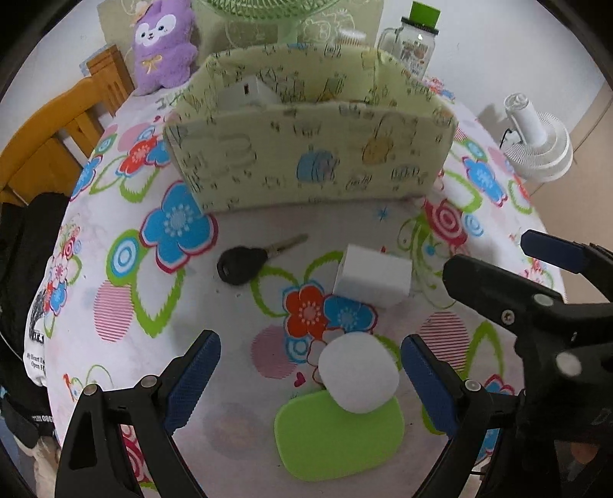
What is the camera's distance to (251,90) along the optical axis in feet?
0.539

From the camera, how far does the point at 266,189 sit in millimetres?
167

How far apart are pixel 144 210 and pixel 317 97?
228 mm

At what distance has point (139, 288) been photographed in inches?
6.50

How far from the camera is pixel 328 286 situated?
0.176 m

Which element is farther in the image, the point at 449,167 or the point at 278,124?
the point at 449,167

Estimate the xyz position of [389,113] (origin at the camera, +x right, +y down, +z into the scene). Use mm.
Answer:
(48, -91, 111)

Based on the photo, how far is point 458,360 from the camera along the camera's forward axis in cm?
16.0

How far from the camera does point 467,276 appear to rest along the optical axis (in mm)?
76

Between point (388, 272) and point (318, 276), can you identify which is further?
point (318, 276)

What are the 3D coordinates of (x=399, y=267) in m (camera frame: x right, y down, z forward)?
(0.059, 0.000, 0.144)

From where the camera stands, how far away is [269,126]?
114mm

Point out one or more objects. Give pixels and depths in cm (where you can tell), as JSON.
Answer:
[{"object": "black car key", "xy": [242, 264], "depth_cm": 17.3}, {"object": "purple plush", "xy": [163, 41]}, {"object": "white charger block", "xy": [372, 276], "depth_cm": 14.1}, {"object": "white rounded case", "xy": [358, 372], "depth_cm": 13.3}, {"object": "wooden chair", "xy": [50, 126]}, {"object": "pale yellow-green printed box", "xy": [306, 168], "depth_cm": 15.2}]

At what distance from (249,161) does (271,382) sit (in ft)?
0.494

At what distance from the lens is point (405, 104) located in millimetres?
166

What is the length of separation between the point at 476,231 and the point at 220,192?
0.252 meters

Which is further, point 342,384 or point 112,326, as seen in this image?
point 112,326

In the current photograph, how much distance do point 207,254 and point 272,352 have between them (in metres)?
0.093
